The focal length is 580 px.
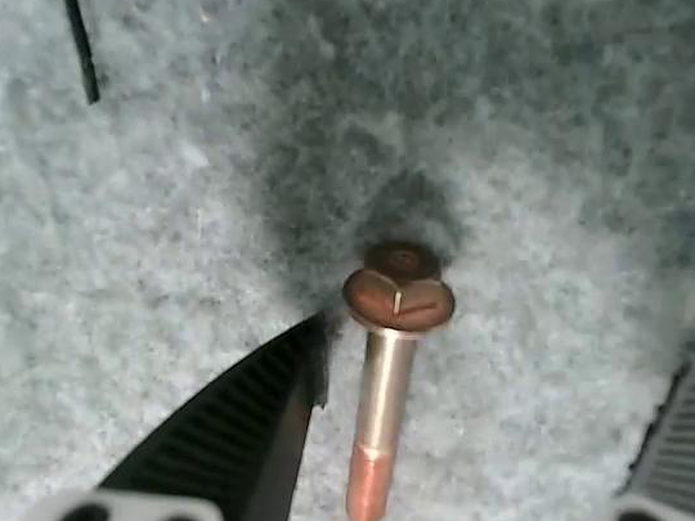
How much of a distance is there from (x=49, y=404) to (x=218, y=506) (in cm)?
6.9

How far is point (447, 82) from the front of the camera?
0.099 m

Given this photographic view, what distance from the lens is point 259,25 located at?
0.315 feet

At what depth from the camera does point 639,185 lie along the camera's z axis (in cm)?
10.5

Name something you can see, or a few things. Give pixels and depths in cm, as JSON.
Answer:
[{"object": "bolt", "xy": [382, 404], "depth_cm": 11.7}]

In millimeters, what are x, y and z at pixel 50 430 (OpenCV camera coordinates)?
(-68, 39, 134)

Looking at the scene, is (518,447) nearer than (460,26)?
No

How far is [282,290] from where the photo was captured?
0.386ft

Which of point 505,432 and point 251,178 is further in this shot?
point 505,432

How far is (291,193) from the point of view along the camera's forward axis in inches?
4.28

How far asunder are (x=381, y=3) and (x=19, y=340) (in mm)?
99

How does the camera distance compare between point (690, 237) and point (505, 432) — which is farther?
point (505, 432)

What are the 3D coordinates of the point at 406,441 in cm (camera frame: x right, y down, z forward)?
(1.3, 4.1, 13.3)

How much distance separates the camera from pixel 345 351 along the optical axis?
0.123 meters

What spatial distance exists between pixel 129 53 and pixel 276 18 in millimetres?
25

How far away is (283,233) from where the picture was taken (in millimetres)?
112

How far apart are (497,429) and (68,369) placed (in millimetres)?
95

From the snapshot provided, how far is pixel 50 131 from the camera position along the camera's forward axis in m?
0.102
